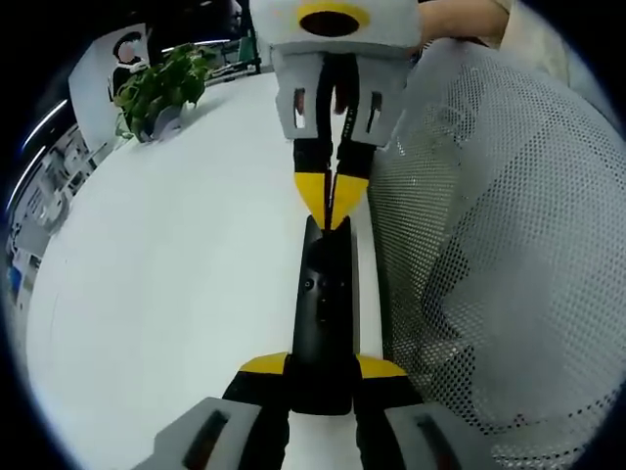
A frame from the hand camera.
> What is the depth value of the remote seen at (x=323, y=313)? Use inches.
Estimated at 5.1 in.
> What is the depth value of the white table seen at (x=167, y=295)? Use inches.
Estimated at 5.9 in.
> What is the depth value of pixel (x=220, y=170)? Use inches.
Estimated at 9.8 in.
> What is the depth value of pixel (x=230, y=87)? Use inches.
Estimated at 28.7 in.
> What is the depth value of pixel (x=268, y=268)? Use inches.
Estimated at 6.5 in.
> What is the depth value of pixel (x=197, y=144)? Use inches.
Estimated at 12.5 in.
